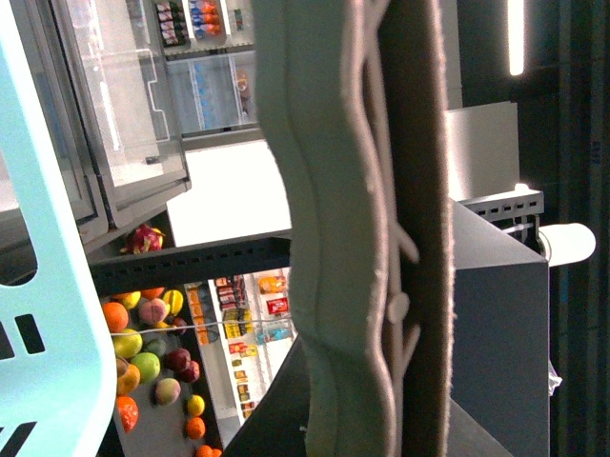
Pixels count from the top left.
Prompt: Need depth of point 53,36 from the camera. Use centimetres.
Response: 71.0 cm.

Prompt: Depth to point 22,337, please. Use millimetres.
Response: 208 mm.

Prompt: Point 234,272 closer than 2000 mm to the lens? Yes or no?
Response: Yes.

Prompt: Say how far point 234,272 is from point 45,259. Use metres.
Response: 0.461 m.

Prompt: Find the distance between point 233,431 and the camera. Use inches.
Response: 2.4 in.

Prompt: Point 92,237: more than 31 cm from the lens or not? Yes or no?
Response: Yes.

